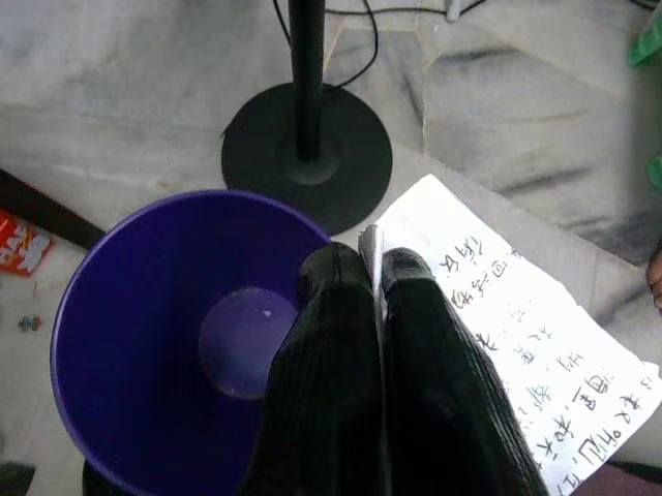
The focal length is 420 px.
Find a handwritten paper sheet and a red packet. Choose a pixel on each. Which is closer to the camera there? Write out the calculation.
Handwritten paper sheet: at (582, 393), depth: about 10.3 cm
Red packet: at (24, 243), depth: about 61.0 cm
Depths: 10.3 < 61.0
Answer: handwritten paper sheet
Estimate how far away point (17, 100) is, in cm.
72.9
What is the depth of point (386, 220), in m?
0.118
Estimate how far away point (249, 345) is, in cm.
65.6
